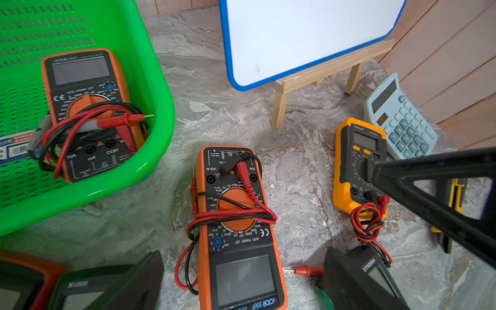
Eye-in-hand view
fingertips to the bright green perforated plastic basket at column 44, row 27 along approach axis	19.7 centimetres
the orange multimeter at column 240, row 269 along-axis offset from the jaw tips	3.8 centimetres
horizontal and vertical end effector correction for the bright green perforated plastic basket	Left by 24.6 centimetres and up by 12.7 centimetres
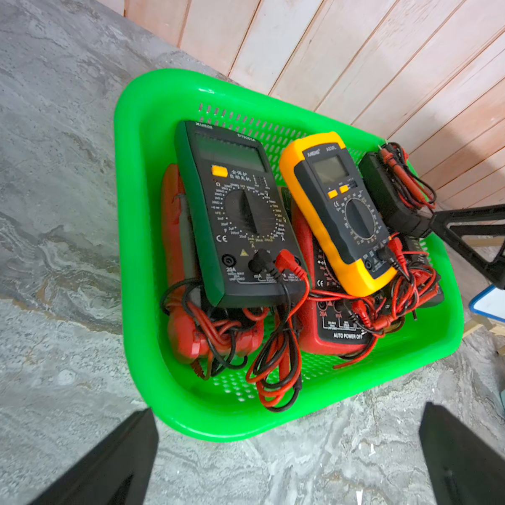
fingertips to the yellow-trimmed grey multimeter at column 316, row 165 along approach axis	18.6 centimetres
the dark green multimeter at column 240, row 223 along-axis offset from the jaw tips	14.0 centimetres
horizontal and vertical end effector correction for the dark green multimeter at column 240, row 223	Left by 3.6 centimetres and up by 1.3 centimetres
